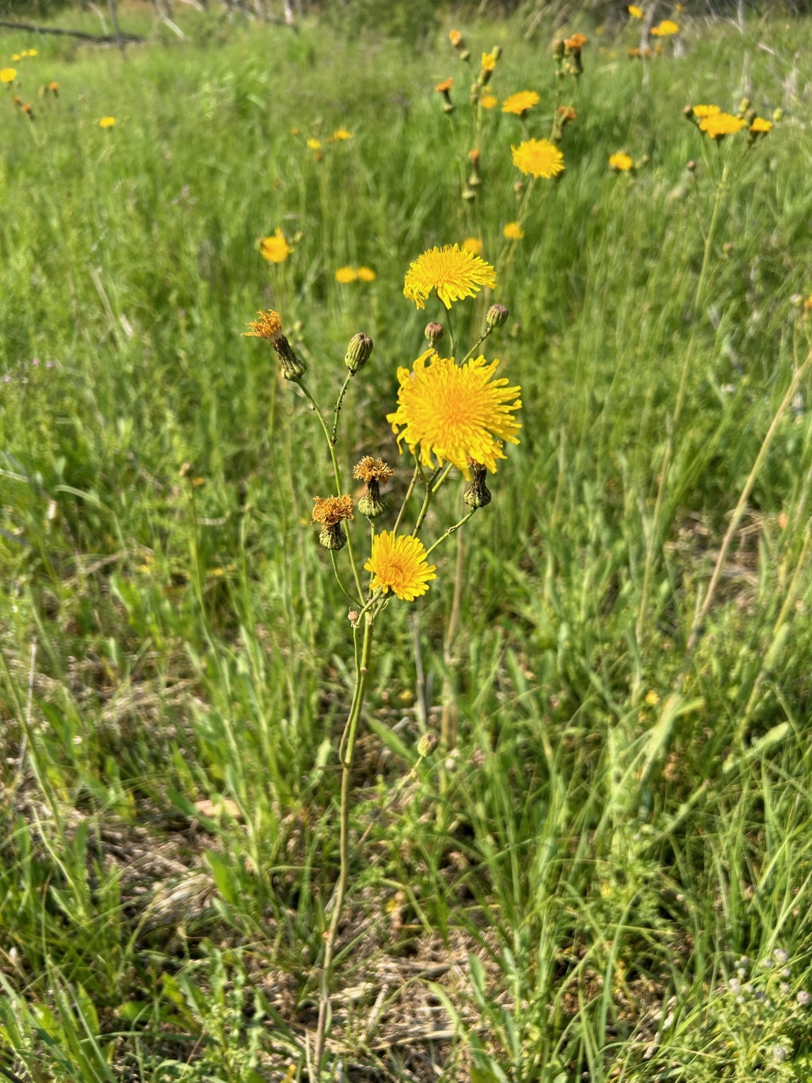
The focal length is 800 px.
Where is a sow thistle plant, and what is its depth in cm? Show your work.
Position in the image: (400, 550)
Edge pixels: (315, 1070), (451, 245)
Size in pixels = sqrt((451 - 315)**2 + (1070 - 245)**2) = 836 px
True size ~ 38.0 cm
Distance from the camera = focal length * true size / size in pixels = 800 * 38.0 / 836 = 36.4 cm
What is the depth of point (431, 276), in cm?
39.7
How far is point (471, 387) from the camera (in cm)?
35.1
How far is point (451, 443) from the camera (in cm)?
34.2
